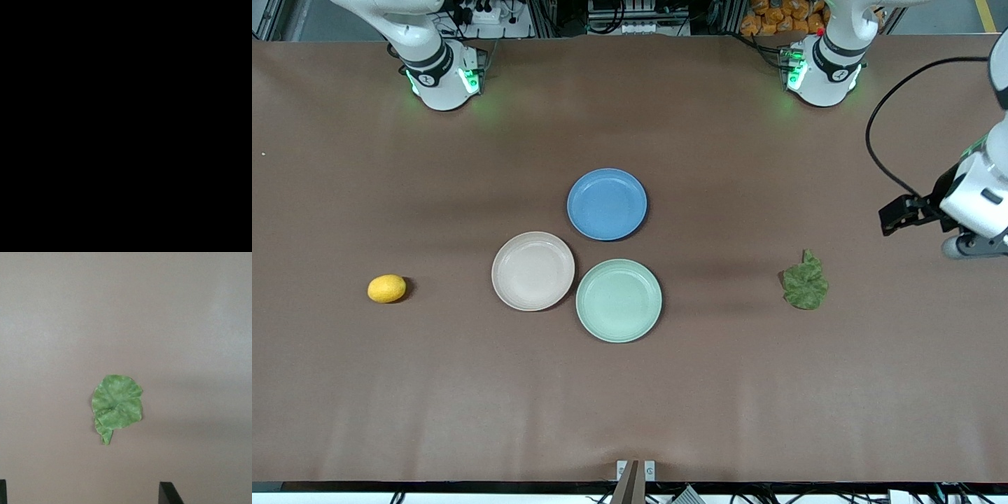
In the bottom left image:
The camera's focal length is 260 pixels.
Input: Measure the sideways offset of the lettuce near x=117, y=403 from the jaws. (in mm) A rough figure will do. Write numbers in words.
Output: Right: forty-seven millimetres
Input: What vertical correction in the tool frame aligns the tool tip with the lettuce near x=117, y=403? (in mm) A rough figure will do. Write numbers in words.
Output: Up: sixteen millimetres
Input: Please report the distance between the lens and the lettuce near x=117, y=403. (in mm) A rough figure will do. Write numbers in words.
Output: Five hundred twenty-seven millimetres
